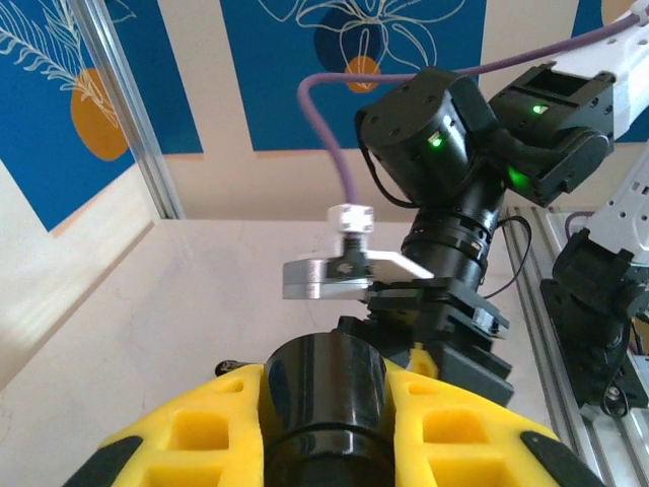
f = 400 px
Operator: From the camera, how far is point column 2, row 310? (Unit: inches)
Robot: ~22.1 inches
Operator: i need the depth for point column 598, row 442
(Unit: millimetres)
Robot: ~406 millimetres
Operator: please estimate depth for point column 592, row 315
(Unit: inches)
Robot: ~17.7 inches
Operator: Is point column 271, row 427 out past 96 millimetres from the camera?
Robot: No
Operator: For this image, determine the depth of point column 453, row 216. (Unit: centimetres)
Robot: ~26.5 centimetres
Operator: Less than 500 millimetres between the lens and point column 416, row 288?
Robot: Yes
